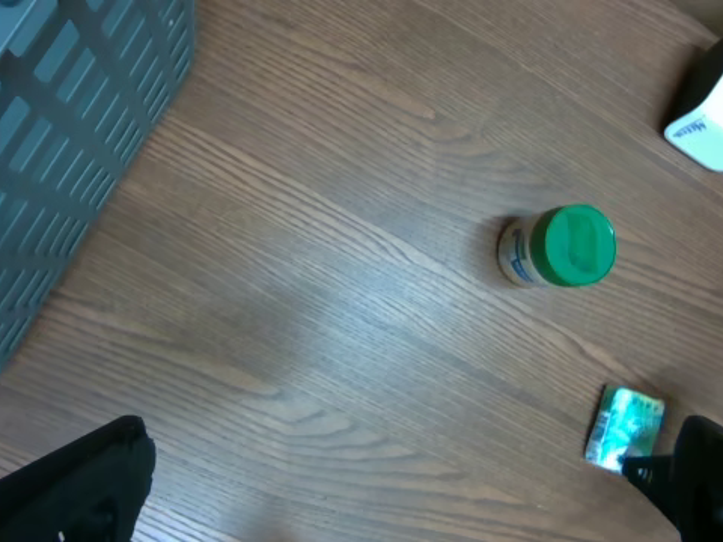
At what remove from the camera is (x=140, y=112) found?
32.2cm

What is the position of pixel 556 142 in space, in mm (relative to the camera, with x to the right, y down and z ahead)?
(192, -127, 470)

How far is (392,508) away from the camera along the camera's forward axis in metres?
0.424

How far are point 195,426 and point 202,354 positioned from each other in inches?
2.28

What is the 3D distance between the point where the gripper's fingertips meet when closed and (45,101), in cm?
20.5

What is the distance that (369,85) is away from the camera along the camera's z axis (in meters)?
0.439

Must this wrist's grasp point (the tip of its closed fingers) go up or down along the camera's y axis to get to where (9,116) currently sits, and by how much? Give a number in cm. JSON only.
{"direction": "up", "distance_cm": 9.3}

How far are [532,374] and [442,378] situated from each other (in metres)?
0.091

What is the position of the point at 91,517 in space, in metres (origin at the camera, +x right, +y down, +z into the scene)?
(-0.045, 0.041, 0.084)

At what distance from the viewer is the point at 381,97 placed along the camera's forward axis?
1.444 feet

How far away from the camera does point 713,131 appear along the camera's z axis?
449 mm

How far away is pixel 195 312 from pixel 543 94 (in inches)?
15.00

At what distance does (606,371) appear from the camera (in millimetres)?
468

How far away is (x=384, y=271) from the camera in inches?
17.03

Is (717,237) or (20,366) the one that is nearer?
(20,366)

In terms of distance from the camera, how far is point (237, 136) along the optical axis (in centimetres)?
41.6

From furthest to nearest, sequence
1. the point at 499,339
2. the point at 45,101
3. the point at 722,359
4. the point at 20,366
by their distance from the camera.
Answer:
the point at 722,359, the point at 499,339, the point at 20,366, the point at 45,101

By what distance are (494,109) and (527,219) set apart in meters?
0.119

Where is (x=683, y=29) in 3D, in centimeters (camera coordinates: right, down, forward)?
(34.7, -26.1, 50.5)

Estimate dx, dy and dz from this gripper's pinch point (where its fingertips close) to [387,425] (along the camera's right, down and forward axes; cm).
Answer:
(1.9, 10.1, 33.2)

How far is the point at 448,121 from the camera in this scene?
451 millimetres

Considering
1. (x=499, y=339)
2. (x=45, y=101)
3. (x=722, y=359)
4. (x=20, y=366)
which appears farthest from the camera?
(x=722, y=359)

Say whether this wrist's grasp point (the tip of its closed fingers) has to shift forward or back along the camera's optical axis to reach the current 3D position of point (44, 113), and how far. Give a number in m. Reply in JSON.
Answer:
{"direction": "forward", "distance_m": 0.118}

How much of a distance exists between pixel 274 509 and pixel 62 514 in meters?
0.371

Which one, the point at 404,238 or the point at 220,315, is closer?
the point at 220,315

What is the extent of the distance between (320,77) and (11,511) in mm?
418

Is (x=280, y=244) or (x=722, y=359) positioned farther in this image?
(x=722, y=359)
